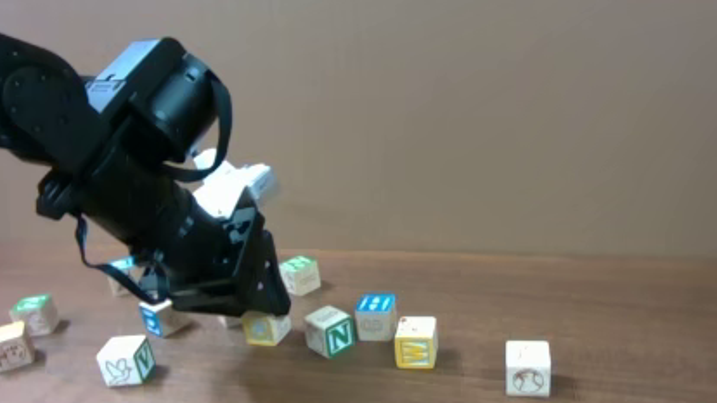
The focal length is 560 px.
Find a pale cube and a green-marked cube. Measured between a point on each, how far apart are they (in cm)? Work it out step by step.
Pale cube: at (527, 353), depth ~ 39.8 cm
Green-marked cube: at (329, 324), depth ~ 46.4 cm
Offset in the image plane ~ 14.9 cm
Depth offset = 46.4 - 39.8 = 6.6 cm
Straight-line distance = sqrt(offset in the image plane**2 + depth offset**2) = sqrt(14.9**2 + 6.6**2) = 16.3 cm
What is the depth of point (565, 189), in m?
0.59
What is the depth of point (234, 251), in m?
0.40
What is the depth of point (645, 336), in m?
0.46
